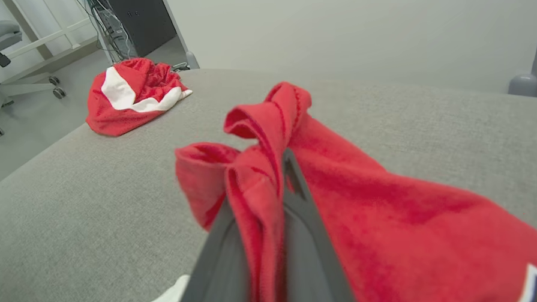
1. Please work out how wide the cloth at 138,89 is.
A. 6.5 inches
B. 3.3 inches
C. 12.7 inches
A. 6.5 inches
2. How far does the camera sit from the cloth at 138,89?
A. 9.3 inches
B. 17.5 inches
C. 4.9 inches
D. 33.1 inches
B. 17.5 inches
